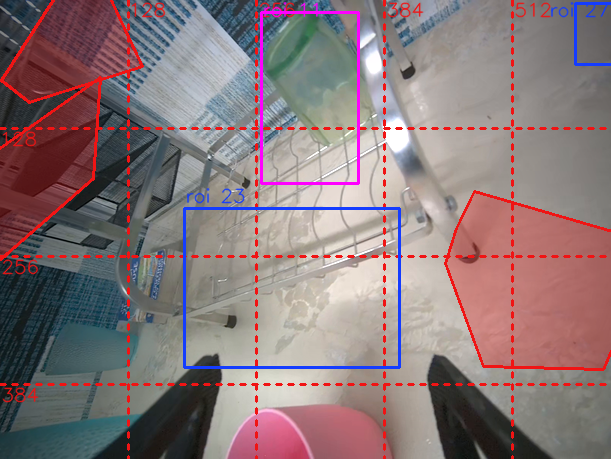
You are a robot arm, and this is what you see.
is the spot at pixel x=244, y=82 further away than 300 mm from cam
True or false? True.
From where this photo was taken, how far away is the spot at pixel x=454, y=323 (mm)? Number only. 193
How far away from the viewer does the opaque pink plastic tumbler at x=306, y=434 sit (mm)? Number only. 138
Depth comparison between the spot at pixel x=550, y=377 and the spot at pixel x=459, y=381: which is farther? spot at pixel x=550, y=377
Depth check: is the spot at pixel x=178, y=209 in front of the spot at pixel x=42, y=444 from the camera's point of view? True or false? False.
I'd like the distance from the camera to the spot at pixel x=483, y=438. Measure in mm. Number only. 62
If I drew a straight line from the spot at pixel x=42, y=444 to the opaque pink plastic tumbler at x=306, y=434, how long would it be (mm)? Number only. 168
